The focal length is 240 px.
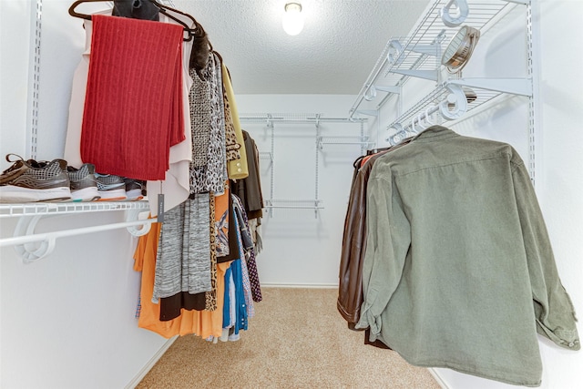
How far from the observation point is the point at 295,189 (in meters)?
2.84

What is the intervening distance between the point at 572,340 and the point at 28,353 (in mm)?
1714

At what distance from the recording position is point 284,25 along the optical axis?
1.45 m

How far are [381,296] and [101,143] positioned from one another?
105cm

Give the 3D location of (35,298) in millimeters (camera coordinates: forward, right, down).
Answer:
(826, -897, 365)

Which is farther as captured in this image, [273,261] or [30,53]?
[273,261]

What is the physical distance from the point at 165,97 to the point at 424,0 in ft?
5.43

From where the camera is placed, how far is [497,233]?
744 mm

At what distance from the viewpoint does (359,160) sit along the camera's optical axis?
1.59 meters

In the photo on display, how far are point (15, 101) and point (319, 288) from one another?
2.74m

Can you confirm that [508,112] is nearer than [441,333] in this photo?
No

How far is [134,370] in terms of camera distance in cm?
136

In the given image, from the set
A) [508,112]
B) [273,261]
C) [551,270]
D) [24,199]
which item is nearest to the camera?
[24,199]

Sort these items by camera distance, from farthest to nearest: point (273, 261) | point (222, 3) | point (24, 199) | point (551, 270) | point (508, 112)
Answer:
1. point (273, 261)
2. point (222, 3)
3. point (508, 112)
4. point (551, 270)
5. point (24, 199)

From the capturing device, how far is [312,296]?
8.39 ft

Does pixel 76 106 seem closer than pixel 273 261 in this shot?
Yes

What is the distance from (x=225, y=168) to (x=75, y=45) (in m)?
0.77

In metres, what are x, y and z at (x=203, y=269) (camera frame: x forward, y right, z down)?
(1.00, -0.37, 0.32)

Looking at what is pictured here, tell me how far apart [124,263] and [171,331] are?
439mm

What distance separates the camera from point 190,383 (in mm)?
1405

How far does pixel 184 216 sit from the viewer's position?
1051mm

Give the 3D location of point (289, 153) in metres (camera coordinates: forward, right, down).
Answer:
(2.84, -0.03, -0.49)

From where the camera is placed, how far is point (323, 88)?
267cm
